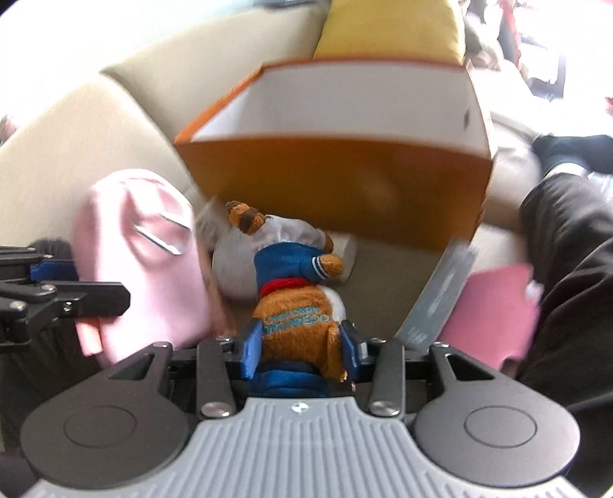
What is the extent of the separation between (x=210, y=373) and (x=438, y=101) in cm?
40.9

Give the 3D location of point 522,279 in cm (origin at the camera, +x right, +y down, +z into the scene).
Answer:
(16.4, 1.0, 16.5)

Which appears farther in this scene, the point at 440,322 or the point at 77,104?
the point at 77,104

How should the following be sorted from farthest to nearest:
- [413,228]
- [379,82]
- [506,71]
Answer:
1. [506,71]
2. [379,82]
3. [413,228]

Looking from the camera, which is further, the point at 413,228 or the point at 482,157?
the point at 413,228

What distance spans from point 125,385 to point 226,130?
0.370 m

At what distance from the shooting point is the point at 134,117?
413 mm

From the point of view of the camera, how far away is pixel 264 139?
0.236 meters

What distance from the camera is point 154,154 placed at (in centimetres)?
45.5

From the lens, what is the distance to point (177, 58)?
456 mm

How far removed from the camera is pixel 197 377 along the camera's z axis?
7.2cm

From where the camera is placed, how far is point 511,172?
0.302 meters

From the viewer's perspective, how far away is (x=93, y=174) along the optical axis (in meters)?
0.377

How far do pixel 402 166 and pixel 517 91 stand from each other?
69.7 cm

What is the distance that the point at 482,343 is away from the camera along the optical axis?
15.3 centimetres

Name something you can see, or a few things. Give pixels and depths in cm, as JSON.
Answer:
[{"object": "pink notebook", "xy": [494, 307], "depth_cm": 16.5}, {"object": "grey card carton", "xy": [437, 299], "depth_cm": 17.1}]

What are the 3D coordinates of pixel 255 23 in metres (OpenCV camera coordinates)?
(-0.117, -0.659, 0.581)

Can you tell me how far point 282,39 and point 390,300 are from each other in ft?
2.602
